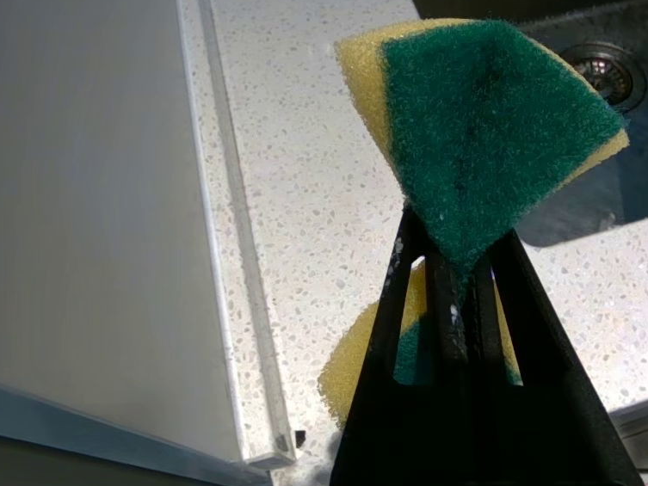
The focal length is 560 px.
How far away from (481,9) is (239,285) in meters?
0.51

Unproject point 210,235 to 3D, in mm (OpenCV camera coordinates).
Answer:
(-67, -5, 352)

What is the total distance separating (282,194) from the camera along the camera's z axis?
1.224 ft

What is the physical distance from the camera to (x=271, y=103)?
415 millimetres

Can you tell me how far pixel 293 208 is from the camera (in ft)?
1.20

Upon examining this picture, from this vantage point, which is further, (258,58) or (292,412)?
(258,58)

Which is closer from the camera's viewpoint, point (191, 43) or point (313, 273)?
point (313, 273)

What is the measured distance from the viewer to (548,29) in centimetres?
66.0

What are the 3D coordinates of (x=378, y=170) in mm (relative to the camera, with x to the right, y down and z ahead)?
(36, -48, 368)

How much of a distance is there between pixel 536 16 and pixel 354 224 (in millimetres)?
488

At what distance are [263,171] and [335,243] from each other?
0.08 metres

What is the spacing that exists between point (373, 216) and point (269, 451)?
0.496ft

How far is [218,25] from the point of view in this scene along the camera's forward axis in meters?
0.47

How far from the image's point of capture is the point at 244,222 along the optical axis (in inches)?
14.33

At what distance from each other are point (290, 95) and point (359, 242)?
5.38 inches

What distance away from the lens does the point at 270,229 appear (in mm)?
361

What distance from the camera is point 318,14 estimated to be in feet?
1.50

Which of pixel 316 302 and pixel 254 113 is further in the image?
pixel 254 113

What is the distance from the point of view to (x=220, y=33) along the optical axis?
46.3cm

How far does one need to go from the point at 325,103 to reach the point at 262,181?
0.256 feet

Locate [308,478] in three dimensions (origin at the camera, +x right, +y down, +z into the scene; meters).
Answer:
(-0.007, 0.120, 0.290)
